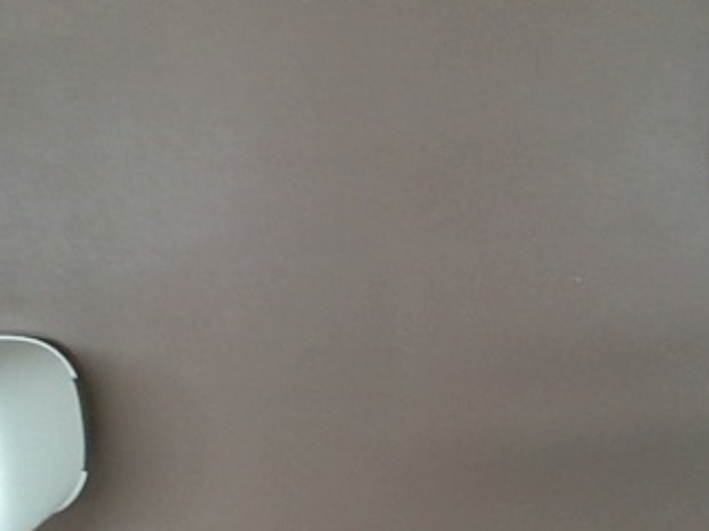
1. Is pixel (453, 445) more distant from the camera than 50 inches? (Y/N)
N
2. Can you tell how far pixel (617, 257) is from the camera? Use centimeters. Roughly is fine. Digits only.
63
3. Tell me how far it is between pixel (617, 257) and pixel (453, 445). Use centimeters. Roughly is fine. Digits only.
18
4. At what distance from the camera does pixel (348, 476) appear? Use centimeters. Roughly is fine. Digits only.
63
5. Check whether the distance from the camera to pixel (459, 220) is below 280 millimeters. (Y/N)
N
